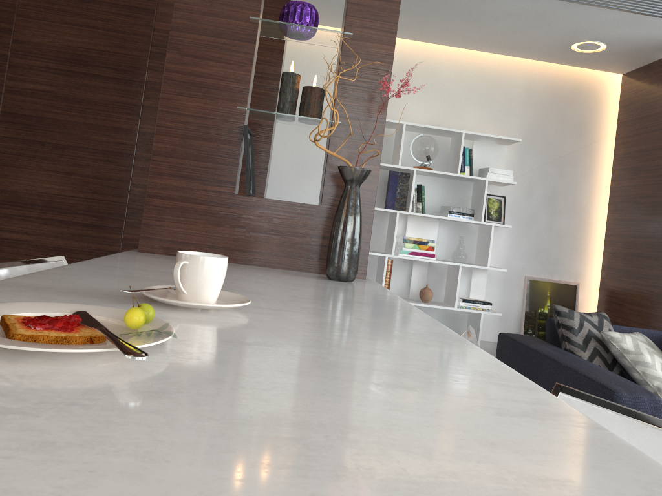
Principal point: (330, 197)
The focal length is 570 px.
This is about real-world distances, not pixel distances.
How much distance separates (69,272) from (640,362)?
2328 mm

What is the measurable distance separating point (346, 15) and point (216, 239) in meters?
0.84

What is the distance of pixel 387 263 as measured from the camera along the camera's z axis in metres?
4.61

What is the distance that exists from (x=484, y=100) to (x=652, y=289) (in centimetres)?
200

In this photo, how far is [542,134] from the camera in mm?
5032

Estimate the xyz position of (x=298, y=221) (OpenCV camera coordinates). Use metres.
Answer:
(-0.10, 0.08, 1.83)

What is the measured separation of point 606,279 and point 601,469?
489 cm

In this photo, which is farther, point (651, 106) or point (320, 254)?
point (651, 106)

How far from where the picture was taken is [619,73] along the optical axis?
4973mm

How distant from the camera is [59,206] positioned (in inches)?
116

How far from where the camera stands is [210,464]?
367 millimetres

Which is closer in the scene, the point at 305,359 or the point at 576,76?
the point at 305,359

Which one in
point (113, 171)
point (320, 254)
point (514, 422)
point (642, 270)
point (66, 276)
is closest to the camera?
point (514, 422)

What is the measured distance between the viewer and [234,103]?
1828mm

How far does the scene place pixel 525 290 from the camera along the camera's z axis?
4.94 meters

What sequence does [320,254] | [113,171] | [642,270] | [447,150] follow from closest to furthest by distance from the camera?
[320,254] < [113,171] < [642,270] < [447,150]

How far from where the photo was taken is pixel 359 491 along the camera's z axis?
357 millimetres

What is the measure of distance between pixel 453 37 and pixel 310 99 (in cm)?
311

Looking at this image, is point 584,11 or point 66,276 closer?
point 66,276

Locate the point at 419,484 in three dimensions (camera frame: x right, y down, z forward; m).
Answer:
(0.06, 0.19, 0.38)

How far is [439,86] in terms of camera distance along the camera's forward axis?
16.3 feet

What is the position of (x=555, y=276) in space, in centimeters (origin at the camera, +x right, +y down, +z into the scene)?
(197, 69, 500)

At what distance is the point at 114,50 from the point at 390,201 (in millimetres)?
2437
